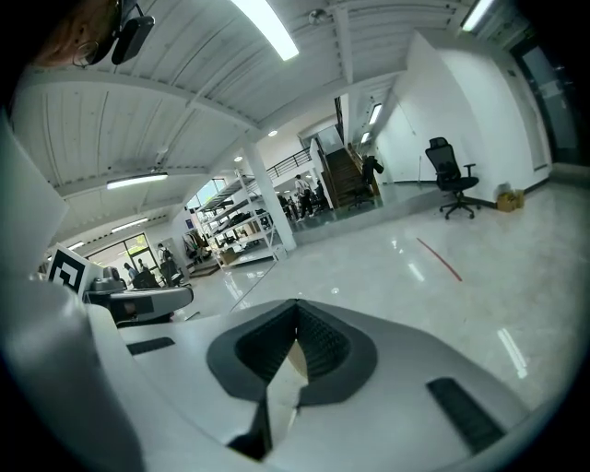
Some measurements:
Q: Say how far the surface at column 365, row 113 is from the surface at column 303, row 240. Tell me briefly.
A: Close to 4.22m.
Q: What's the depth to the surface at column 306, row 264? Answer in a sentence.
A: It's about 2.10m away.
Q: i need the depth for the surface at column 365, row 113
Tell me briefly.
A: Approximately 3.17m.
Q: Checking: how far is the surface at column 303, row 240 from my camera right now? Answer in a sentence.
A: The depth is 3.09m.
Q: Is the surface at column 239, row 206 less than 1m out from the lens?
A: no
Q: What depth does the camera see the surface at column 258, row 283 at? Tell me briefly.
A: 2.09m or so.
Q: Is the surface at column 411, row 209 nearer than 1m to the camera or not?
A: no
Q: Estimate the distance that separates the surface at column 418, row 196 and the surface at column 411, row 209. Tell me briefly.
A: Straight line: 0.27m.
